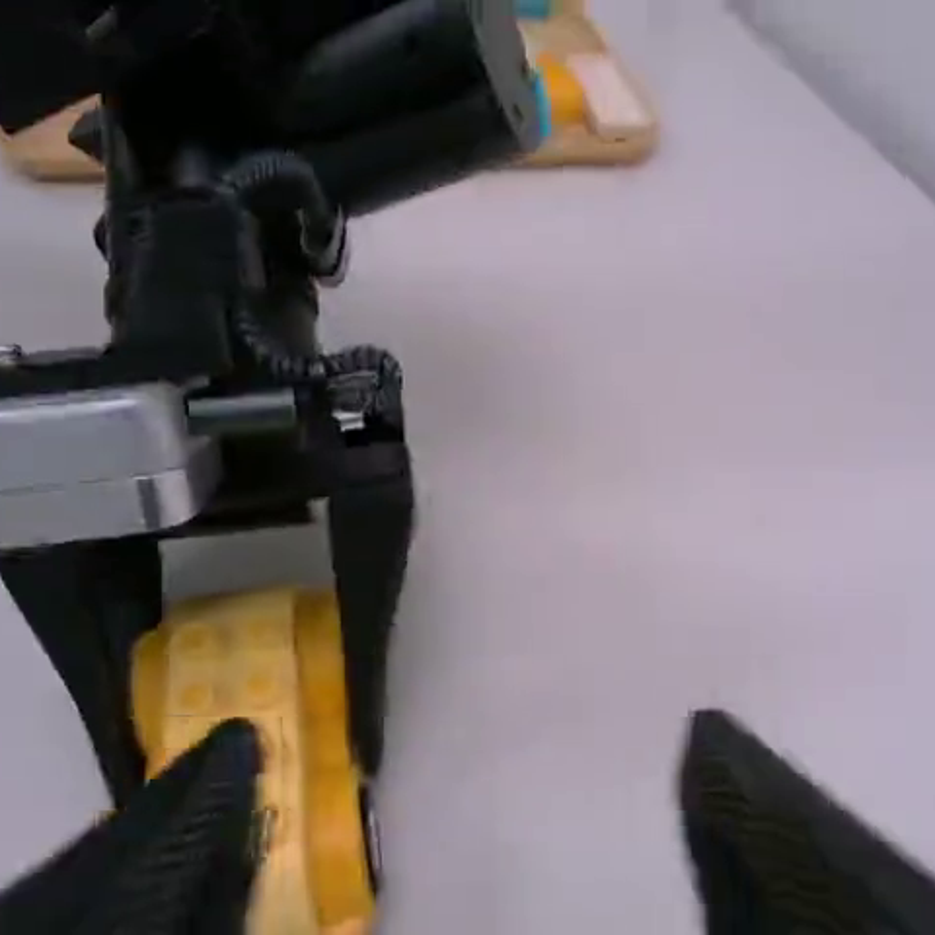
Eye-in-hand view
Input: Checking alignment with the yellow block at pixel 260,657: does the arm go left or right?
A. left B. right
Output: A. left
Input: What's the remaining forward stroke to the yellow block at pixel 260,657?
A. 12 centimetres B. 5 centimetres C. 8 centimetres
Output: C. 8 centimetres
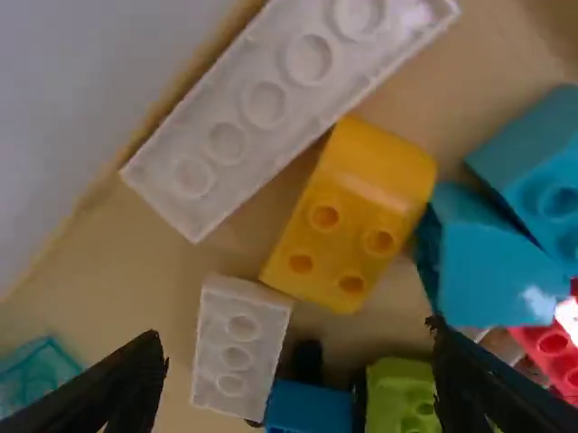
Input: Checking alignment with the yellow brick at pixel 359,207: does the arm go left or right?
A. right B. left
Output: A. right
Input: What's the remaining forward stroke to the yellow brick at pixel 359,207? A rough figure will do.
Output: 2 centimetres
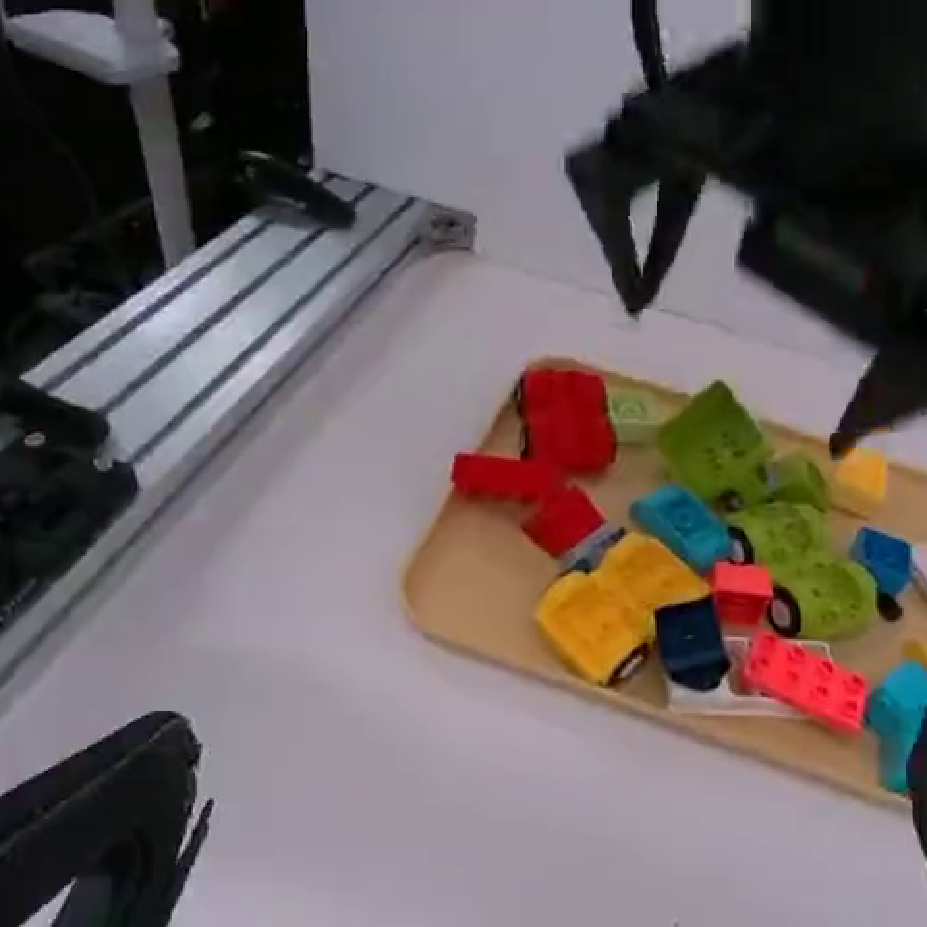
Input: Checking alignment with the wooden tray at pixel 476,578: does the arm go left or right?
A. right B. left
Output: B. left
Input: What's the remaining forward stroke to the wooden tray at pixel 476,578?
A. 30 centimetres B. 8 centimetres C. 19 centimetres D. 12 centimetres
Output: A. 30 centimetres
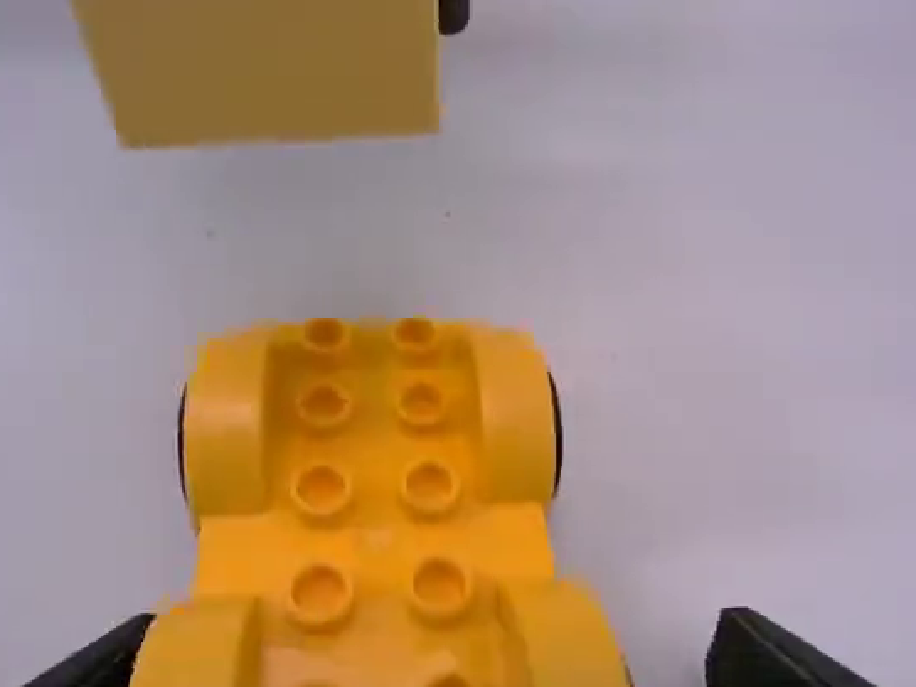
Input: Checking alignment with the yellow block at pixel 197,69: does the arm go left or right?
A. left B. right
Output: A. left
